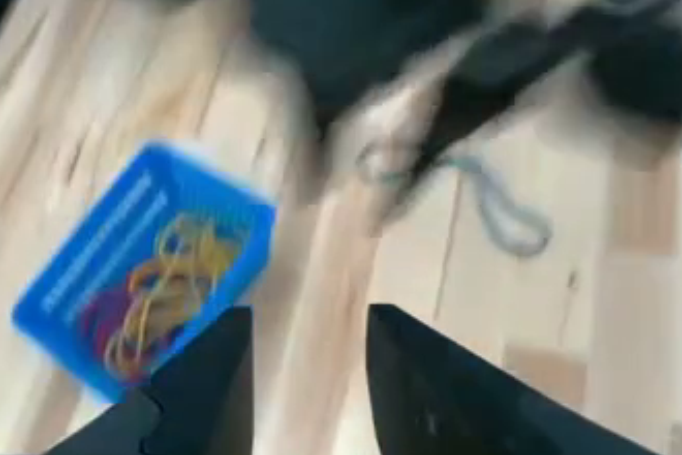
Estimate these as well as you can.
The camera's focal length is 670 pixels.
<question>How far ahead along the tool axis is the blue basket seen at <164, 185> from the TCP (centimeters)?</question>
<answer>Roughly 36.8cm ahead of the tips.</answer>
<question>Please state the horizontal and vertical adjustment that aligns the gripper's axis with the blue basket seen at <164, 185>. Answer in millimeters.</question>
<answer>You'd move 77mm to the left and 87mm down.</answer>
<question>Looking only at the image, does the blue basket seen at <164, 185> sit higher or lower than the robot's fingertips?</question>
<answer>In the image, the blue basket seen at <164, 185> appears higher than the robot's fingertips.</answer>
